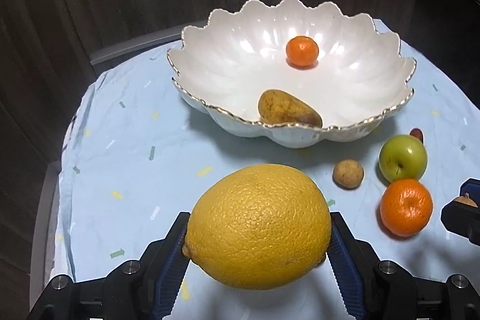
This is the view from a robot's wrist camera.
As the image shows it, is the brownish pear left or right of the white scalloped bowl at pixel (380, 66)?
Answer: left
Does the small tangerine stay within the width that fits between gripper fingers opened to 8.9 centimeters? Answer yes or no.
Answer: yes
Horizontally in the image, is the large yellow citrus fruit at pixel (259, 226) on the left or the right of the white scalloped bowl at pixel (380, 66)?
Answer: left
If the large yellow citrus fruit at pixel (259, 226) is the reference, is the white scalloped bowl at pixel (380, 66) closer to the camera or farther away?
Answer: farther
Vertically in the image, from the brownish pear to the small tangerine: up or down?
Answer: up
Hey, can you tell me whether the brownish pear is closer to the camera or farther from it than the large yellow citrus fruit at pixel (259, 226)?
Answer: farther
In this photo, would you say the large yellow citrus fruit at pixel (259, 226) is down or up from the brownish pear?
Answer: down
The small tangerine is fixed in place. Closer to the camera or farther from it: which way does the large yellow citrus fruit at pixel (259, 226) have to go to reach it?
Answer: farther
